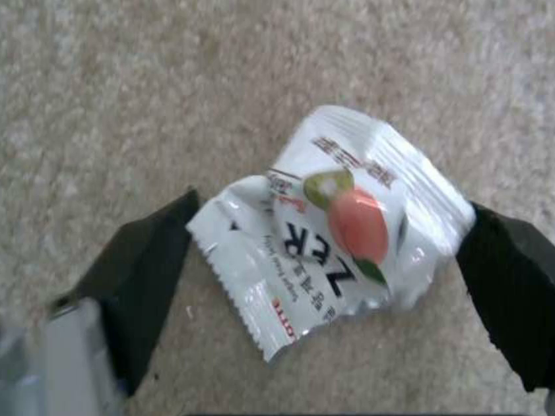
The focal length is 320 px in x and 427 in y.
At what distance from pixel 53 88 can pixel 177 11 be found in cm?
5.3

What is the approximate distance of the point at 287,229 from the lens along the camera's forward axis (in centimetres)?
10.3

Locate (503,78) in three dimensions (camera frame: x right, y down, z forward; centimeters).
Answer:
(9.6, -4.1, 13.0)

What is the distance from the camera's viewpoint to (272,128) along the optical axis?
0.416 feet

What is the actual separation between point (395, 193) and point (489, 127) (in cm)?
6.6

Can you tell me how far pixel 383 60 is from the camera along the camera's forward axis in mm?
130

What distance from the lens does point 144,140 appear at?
0.125 meters

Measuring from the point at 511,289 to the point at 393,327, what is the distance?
4.4cm

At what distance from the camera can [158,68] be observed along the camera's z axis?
128 mm

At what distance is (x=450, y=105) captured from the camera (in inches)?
5.06

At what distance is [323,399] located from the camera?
0.383 feet

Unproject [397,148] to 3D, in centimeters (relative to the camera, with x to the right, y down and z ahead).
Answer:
(3.8, -1.4, 9.9)

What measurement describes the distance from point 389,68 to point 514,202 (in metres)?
0.066

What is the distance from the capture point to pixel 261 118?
0.127m

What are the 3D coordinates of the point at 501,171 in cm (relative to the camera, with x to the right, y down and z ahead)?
(9.2, -1.1, 12.6)

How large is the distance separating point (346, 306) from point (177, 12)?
4.27 inches

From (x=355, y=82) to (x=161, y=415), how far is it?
0.120m

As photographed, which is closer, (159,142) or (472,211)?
(472,211)

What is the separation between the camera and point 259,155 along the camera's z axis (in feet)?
0.412

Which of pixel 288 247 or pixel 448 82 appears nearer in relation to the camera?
pixel 288 247
